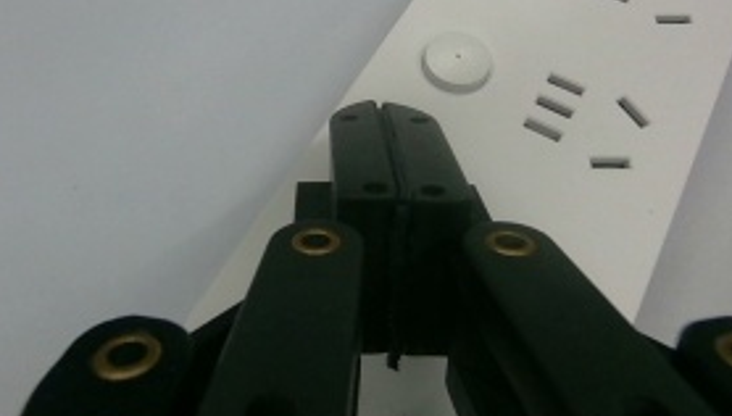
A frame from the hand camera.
Estimate, in the real 3D scene, the distance from the power strip near (596, 35) to point (725, 6).
Estimated: 0.032 m.
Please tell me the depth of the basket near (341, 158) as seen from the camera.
No basket in view, so I can't say.
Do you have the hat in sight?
nope
Say which is more distant from the camera: point (375, 251) or point (480, 167).
Point (480, 167) is the more distant one.
